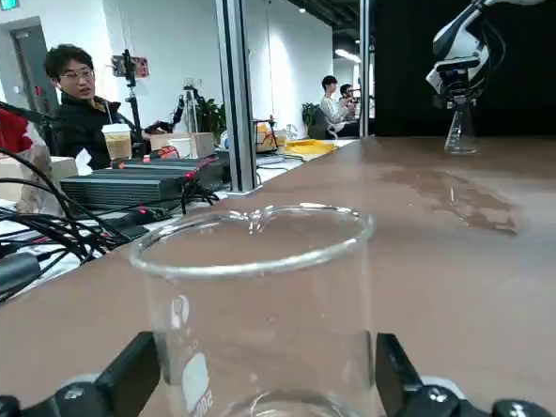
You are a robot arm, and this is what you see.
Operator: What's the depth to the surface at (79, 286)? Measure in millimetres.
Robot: Somewhere near 378 mm.
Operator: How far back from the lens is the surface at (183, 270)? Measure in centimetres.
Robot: The camera is 12.7 cm from the surface at (183, 270).
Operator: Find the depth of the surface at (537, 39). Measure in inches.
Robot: Maybe 54.6 in.
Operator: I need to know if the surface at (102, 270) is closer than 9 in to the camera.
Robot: no
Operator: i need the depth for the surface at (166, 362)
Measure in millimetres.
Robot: The depth is 140 mm.
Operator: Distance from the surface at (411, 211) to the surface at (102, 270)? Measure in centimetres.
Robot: ~43.3 cm
